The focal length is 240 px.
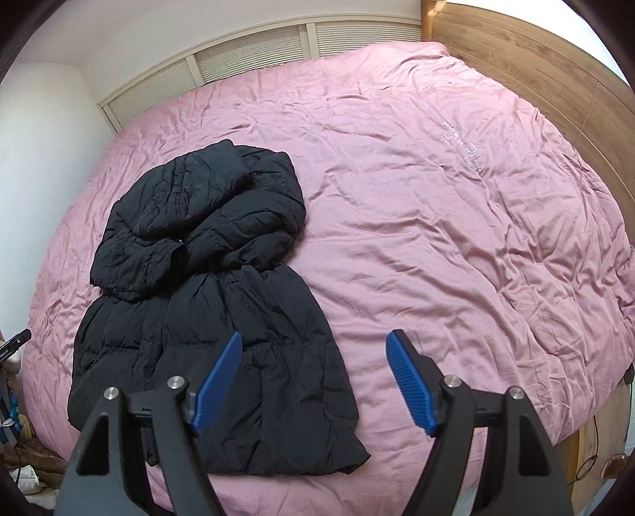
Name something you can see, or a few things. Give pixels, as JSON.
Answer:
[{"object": "wooden headboard", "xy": [536, 68]}]

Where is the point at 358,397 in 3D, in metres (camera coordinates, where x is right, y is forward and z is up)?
(0.060, 0.290, -0.173)

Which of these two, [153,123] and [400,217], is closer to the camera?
[400,217]

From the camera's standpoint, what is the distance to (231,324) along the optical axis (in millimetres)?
305

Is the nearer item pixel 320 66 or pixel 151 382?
pixel 151 382

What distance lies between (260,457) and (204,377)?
0.223 meters

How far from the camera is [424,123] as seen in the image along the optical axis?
534mm

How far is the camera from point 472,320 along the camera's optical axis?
0.306 meters

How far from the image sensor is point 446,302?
0.323 metres

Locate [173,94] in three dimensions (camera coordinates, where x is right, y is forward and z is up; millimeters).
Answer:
(-890, 1060, 1098)

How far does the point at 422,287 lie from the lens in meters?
0.340

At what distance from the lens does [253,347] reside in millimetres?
301

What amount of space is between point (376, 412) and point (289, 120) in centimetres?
72.9

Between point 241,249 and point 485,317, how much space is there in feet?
1.287

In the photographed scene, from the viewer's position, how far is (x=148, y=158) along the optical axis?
66.4 centimetres

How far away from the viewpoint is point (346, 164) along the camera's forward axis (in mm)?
486

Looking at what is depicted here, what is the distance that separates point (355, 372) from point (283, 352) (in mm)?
99

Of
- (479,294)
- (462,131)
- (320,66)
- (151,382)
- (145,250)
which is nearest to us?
(151,382)
